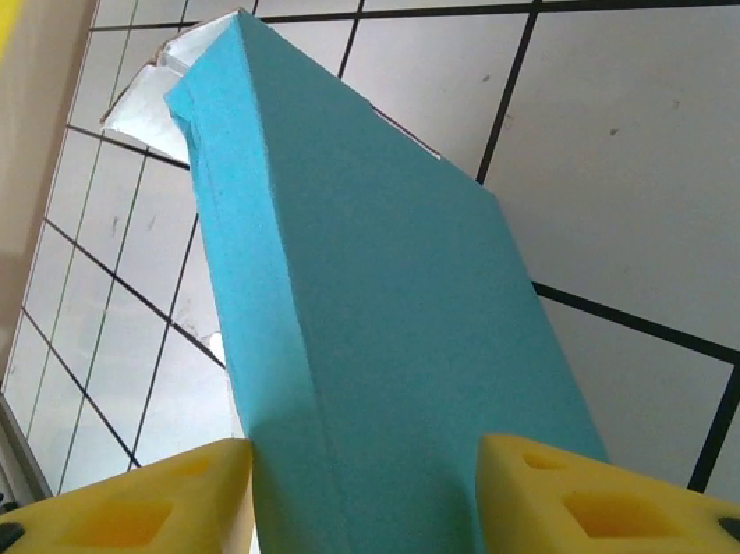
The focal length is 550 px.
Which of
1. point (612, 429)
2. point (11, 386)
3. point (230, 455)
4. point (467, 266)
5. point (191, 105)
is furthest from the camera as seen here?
point (11, 386)

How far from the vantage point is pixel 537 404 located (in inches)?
5.62

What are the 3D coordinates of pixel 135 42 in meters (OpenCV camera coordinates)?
(-0.201, -0.202, 0.459)

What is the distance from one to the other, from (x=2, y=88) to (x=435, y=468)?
27.03 inches

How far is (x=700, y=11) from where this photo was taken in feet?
0.552

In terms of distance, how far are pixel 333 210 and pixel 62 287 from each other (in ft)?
1.615

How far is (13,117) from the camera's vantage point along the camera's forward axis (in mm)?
599

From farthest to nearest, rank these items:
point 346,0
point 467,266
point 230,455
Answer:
1. point 346,0
2. point 467,266
3. point 230,455

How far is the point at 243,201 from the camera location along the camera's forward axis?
9.2 cm

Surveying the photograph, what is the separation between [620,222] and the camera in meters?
0.177

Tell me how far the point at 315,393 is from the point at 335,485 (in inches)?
0.50

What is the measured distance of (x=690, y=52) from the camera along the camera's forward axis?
169 mm

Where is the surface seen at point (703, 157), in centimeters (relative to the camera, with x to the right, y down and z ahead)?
(9.8, -3.5, 16.3)

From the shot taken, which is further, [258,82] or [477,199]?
[477,199]

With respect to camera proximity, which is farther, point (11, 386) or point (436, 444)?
point (11, 386)

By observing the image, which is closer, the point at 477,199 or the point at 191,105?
the point at 191,105

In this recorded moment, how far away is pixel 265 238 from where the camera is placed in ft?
0.289

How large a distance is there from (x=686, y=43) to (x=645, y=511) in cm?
15.6

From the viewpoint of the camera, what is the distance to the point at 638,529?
7.1 centimetres

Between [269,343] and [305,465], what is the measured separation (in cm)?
1.9

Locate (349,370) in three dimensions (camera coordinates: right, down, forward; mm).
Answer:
(-3, 15, 86)

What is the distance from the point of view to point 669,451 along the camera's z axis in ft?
0.528

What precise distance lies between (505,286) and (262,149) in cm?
9.8
